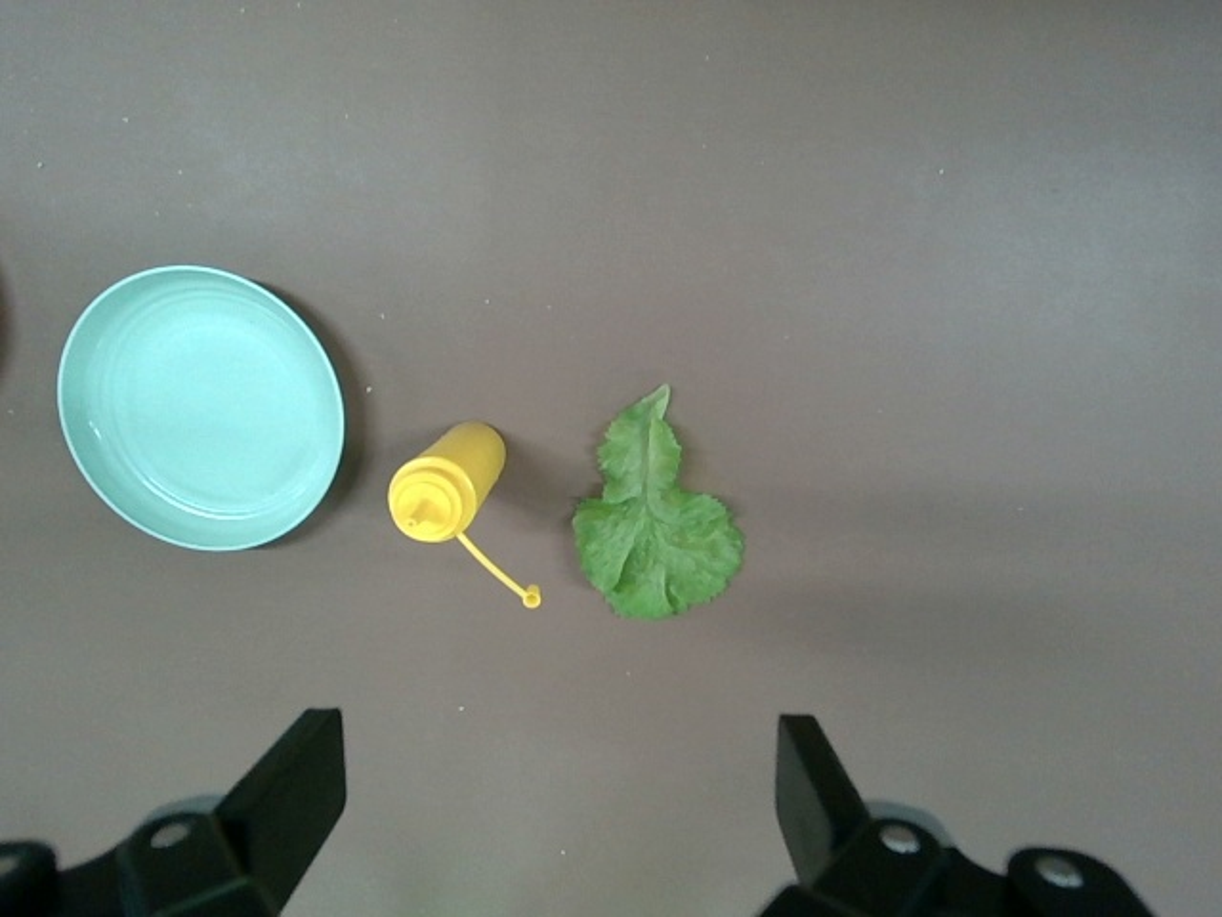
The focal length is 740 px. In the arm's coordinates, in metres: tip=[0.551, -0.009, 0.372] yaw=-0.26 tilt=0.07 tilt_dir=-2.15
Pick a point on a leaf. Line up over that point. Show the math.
Leaf: at (659, 545)
Going straight down, the gripper lands at: (607, 450)
Offset right in the picture ≈ 0.037 m
Offset up in the picture ≈ -0.070 m
Picture right, in the arm's axes = (cos(yaw), sin(yaw)) = (cos(-0.26), sin(-0.26)) = (0.966, -0.257)
Picture up, in the arm's axes = (-sin(yaw), cos(yaw)) = (0.257, 0.966)
Move = offset right * picture right + offset up * picture up = 0.037 * (0.966, -0.257) + (-0.070) * (0.257, 0.966) = (0.018, -0.077) m
New position = tip + move = (0.551, -0.009) + (0.018, -0.077) = (0.569, -0.086) m
Length of the move = sqrt(0.018^2 + (-0.077)^2) = 0.079 m
Lined up to begin with (within 0.02 m)? 0.079 >= 0.02, so no
